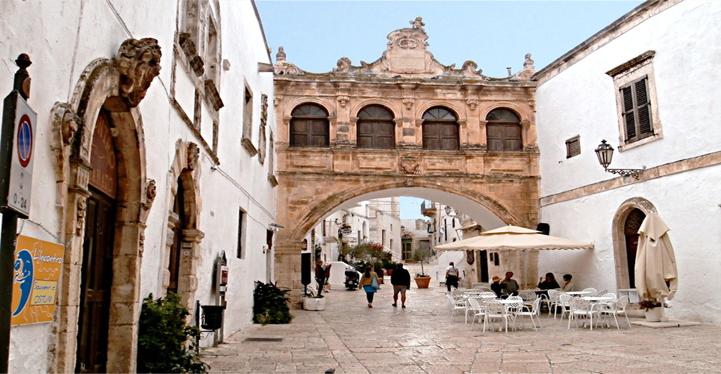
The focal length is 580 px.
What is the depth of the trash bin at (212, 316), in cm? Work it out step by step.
Opposite edges: (212, 305), (212, 331)
Actual size ≈ 30.1 cm
Apparent size = 331 − 305 = 26 px
Depth = focal length × actual size ÷ apparent size = 580 × 30.1 ÷ 26 = 671.5 cm
